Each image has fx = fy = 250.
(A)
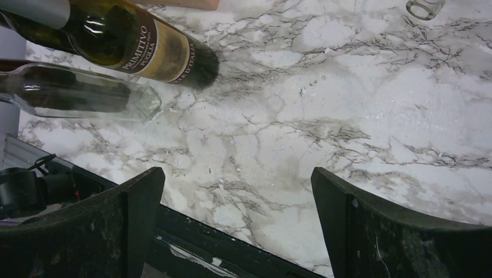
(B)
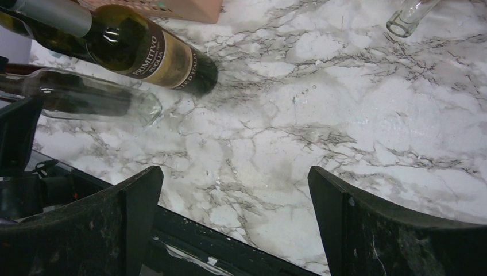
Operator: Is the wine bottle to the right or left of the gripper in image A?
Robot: Left
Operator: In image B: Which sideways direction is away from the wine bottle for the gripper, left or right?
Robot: Right
